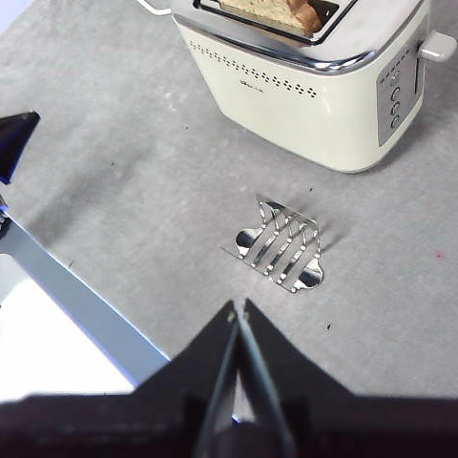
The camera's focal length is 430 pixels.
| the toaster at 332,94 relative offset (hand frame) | right 8.1 cm, up 4.4 cm, forward 28.8 cm |
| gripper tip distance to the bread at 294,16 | 32.7 cm |
